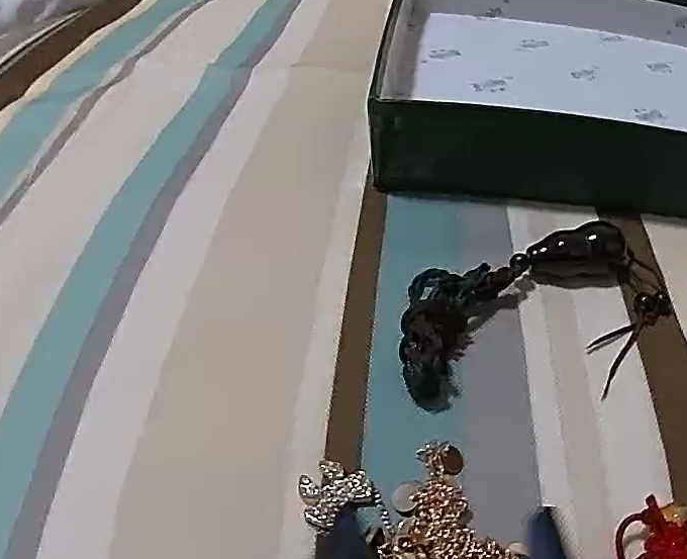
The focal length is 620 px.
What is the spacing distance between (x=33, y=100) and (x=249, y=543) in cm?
29.3

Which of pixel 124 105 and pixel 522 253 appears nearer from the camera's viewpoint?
pixel 522 253

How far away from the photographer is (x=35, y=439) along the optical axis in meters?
0.147

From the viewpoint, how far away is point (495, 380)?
15.3 centimetres

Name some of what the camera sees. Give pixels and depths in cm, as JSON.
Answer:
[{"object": "dark gourd pendant", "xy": [549, 268], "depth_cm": 17.8}, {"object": "small silver brooch", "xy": [336, 490], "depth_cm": 13.2}]

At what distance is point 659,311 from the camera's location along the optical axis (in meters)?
0.169

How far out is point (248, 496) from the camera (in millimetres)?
132

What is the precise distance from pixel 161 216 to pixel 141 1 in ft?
1.112

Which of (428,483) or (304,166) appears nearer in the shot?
(428,483)

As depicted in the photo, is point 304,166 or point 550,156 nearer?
point 550,156

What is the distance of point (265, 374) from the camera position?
0.159m

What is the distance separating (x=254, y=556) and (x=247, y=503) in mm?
13

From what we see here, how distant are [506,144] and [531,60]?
141 millimetres

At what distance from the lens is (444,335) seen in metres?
0.156

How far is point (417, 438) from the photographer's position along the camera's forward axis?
0.142 metres

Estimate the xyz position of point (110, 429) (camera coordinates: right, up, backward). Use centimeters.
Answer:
(-6.0, -3.6, -14.8)

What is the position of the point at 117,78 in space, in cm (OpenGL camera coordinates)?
(-12.6, 11.3, -31.7)

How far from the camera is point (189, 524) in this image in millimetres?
128
